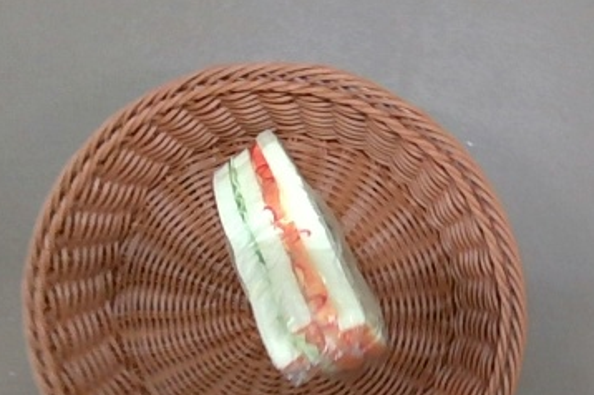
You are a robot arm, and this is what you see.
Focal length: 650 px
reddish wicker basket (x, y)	(133, 339)
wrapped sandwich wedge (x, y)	(292, 258)
